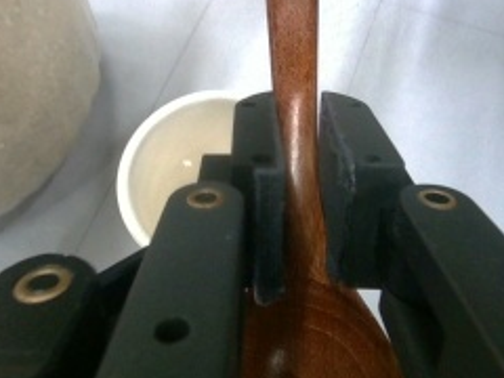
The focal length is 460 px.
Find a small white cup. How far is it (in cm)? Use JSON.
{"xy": [171, 160], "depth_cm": 16.7}
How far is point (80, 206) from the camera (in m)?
0.22
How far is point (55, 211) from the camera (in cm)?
21.7
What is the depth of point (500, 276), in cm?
6.2
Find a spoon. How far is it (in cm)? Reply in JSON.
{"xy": [290, 57], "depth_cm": 10.6}
